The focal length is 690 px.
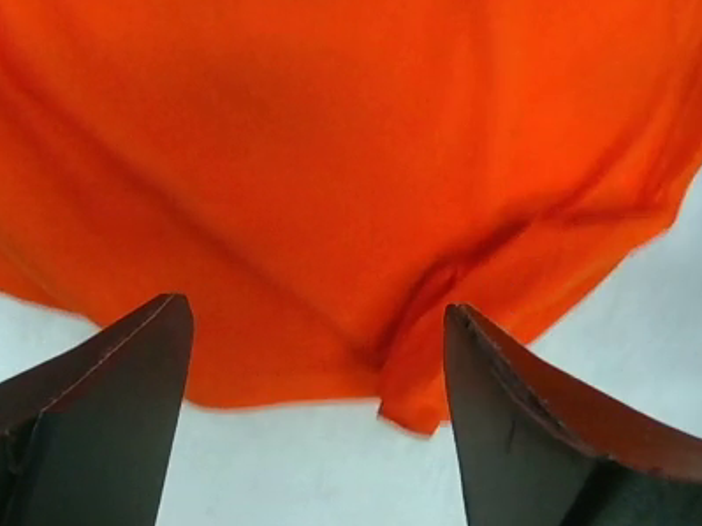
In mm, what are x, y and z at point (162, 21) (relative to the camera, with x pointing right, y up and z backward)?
(-62, 80, -224)

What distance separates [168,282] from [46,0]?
0.336 ft

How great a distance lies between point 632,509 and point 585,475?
0.010 m

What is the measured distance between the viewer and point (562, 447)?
0.074 metres

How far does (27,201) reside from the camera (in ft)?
0.737

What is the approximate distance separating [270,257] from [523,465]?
0.628 ft

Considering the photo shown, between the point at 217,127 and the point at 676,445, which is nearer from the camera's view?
the point at 676,445

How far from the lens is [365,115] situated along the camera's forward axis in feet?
0.864

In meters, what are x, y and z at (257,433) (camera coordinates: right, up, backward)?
(-0.040, -0.072, -0.294)

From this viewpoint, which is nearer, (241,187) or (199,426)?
(241,187)

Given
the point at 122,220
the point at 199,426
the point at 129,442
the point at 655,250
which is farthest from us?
the point at 655,250

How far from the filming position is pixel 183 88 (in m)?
0.233

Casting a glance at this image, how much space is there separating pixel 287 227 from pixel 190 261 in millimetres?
39

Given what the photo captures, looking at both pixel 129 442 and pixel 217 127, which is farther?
pixel 217 127

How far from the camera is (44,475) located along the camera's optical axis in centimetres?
7.9

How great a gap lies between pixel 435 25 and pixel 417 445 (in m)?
0.190

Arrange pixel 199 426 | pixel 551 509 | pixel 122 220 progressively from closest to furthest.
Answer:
pixel 551 509 < pixel 122 220 < pixel 199 426

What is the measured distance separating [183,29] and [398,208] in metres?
0.108

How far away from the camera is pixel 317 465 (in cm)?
31.2

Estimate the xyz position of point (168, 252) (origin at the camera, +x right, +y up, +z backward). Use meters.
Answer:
(-0.066, 0.004, -0.249)

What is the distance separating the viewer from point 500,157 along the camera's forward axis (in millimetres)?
292

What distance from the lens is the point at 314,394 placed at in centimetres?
29.4

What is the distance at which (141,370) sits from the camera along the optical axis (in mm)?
116
